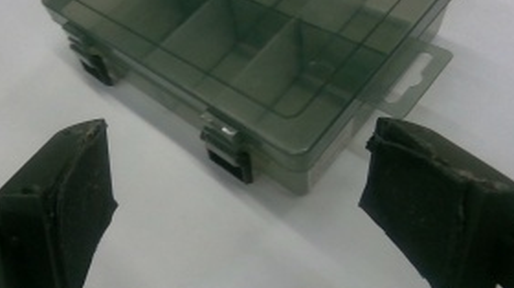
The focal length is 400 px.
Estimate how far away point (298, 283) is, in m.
0.172
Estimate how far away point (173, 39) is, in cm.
20.8
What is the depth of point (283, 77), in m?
0.179
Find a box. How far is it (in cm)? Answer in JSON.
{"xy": [241, 48], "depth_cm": 24.7}
